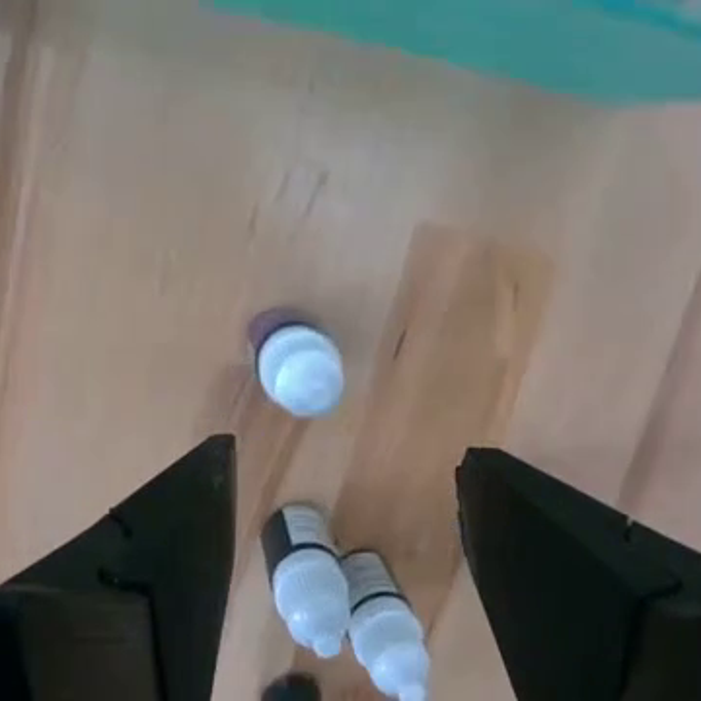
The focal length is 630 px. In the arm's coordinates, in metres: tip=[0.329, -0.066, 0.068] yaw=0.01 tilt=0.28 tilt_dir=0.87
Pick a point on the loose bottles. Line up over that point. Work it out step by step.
Loose bottles: at (302, 561)
Where the gripper would land: (294, 395)
Offset right in the picture: about -0.002 m
Offset up in the picture: about -0.035 m
Picture right, in the arm's axes = (cos(yaw), sin(yaw)) = (cos(0.01), sin(0.01)) = (1.000, 0.010)
Picture up, in the arm's axes = (-sin(yaw), cos(yaw)) = (-0.010, 1.000)
Move = offset right * picture right + offset up * picture up = -0.002 * (1.000, 0.010) + (-0.035) * (-0.010, 1.000) = (-0.002, -0.035) m
Goal = tip + move = (0.329, -0.066) + (-0.002, -0.035) = (0.327, -0.101) m
Length of the move = sqrt((-0.002)^2 + (-0.035)^2) = 0.035 m
Already lined up (within 0.02 m)? 0.035 >= 0.02, so no
